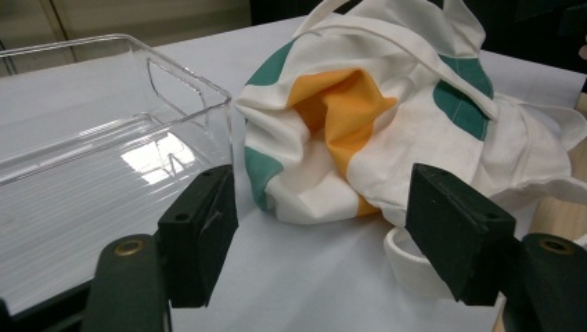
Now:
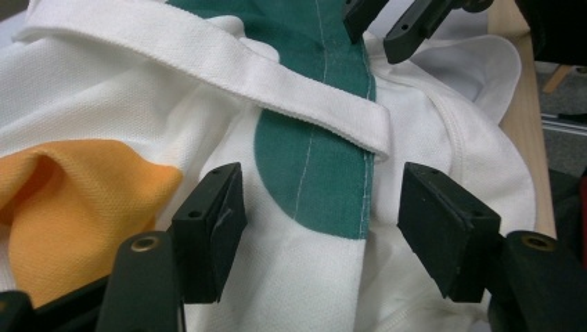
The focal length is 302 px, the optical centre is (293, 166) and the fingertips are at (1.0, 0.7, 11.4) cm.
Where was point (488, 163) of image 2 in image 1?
[546, 153]
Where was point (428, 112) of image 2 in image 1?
[517, 121]
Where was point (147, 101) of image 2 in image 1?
[379, 72]
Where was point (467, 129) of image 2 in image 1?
[539, 134]
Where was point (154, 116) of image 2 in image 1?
[379, 80]
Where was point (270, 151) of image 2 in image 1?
[441, 98]
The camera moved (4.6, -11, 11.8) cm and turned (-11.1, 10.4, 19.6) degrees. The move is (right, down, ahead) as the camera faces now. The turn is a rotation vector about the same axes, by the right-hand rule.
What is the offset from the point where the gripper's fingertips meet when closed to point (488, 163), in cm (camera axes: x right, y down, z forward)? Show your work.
Same point in image 1: (546, 153)
Lens distortion: small
With the camera's turn undone = (546, 153) rotated by (11.1, -10.4, -19.6) degrees = (448, 29)
Disparity in y = 29 - 163 = -134 px
Pixels from centre = 29 - 166 = -137 px
Depth = (focal length * move down - pixels from centre * move ahead) / disparity = (302 * (-11) - (-137) * 11.8) / (-134) = (-3322 - (-1616.6)) / (-134) = -1705.4 / (-134) = 12.7 cm
Right of the camera = (x - centre x) * depth / focal length = (488 - 293) * 12.7 / 302 = 8.2 cm
Down from the camera = (y - centre y) * depth / focal length = (163 - 166) * 12.7 / 302 = -0.1 cm
Offset = (right, down, depth) - fingertips = (8.2, -0.1, 12.7) - (1.0, 0.7, 11.4) = (7.2, -0.8, 1.3) cm
Between the fingers? no
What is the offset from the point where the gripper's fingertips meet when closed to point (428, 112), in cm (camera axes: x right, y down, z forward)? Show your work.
Same point in image 1: (517, 121)
Lens distortion: small
With the camera's turn undone = (517, 121) rotated by (11.1, -10.4, -19.6) degrees = (418, 5)
Disparity in y = 5 - 112 = -107 px
Pixels from centre = 5 - 166 = -161 px
Depth = (focal length * move down - pixels from centre * move ahead) / disparity = (302 * (-11) - (-161) * 11.8) / (-107) = (-3322 - (-1899.8)) / (-107) = -1422.2 / (-107) = 13.3 cm
Right of the camera = (x - centre x) * depth / focal length = (428 - 293) * 13.3 / 302 = 5.9 cm
Down from the camera = (y - centre y) * depth / focal length = (112 - 166) * 13.3 / 302 = -2.4 cm
Offset = (right, down, depth) - fingertips = (5.9, -2.4, 13.3) - (1.0, 0.7, 11.4) = (4.9, -3.1, 1.9) cm
Between the fingers? no
